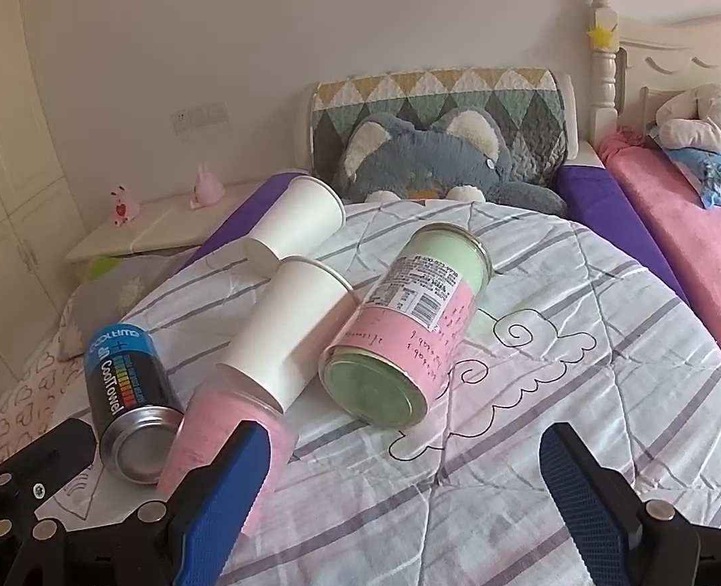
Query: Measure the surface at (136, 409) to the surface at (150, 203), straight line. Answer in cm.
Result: It comes to 161.5 cm.
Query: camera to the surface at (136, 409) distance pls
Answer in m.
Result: Estimated at 0.204 m.
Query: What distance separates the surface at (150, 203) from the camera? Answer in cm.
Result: Close to 155.8 cm.
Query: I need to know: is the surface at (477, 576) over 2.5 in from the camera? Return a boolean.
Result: true
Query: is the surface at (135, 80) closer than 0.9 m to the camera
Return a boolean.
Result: false
